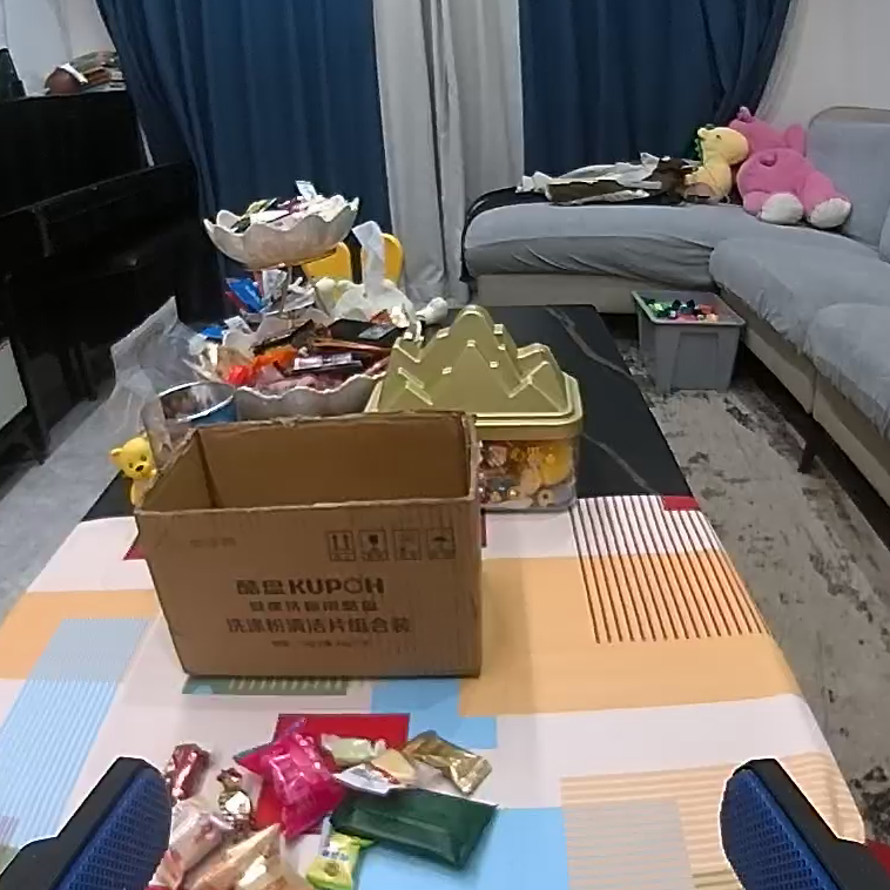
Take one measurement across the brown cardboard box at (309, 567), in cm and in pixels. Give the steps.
Actual size ≈ 20.5 cm
Opposite edges: (305, 419), (313, 676)
Apparent size = √((313 − 305)² + (676 − 419)²) = 257 px
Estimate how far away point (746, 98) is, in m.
2.346
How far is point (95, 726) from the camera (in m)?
0.507
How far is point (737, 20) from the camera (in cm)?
214.4
